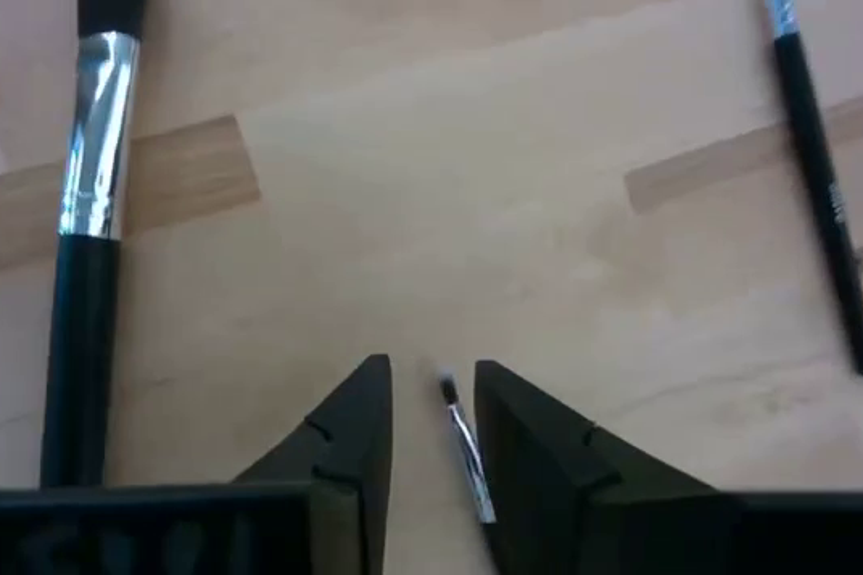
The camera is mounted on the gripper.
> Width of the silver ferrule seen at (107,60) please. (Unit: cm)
That'd be about 1.3 cm.
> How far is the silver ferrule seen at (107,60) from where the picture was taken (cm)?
12.4 cm, roughly.
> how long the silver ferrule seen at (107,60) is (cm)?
Estimated 4.9 cm.
